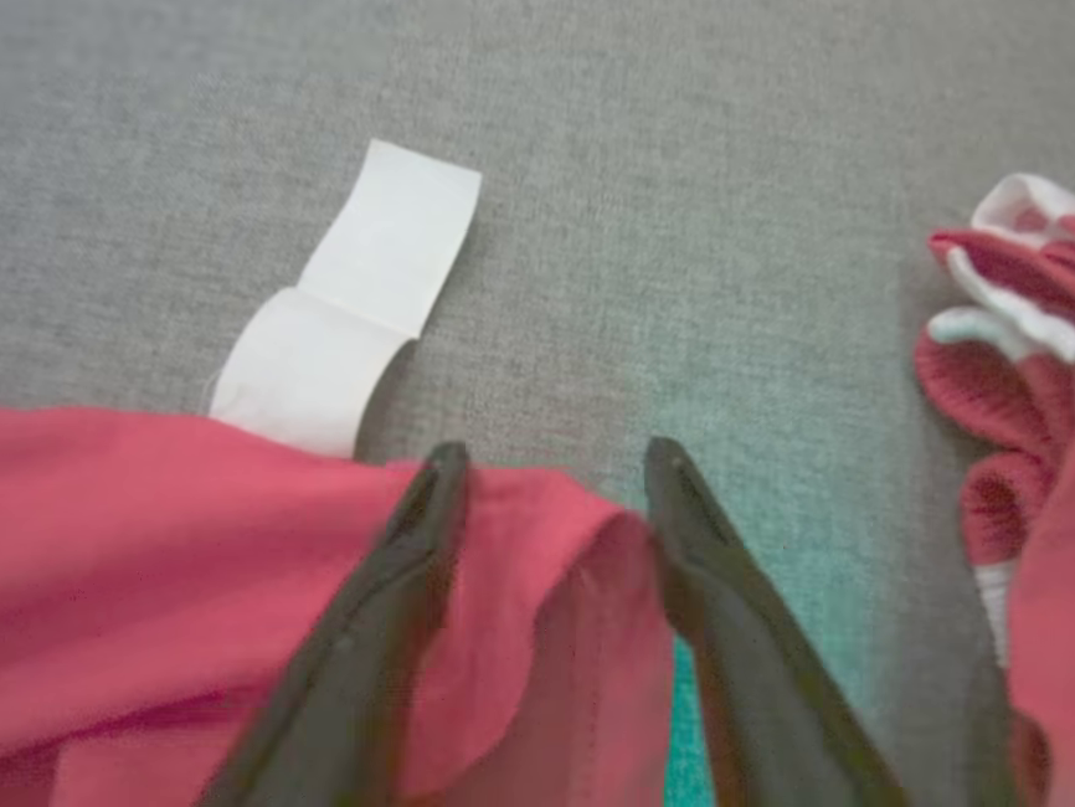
Kindly provide the distance between the white strip at (x=327, y=333) and the cloth at (x=45, y=579). Tell me briefly.

Estimated: 2.2 inches.

For a 0.55 inches opening, is the white strip at (x=327, y=333) narrow enough? Reply YES or NO.

NO

Work out how far the cloth at (x=45, y=579) is from the camera's viewpoint. Answer in a sentence.

The depth is 3.5 inches.

How far does the white strip at (x=327, y=333) lie from the point of view of this shot? Tell me briefly.

Around 4.2 inches.

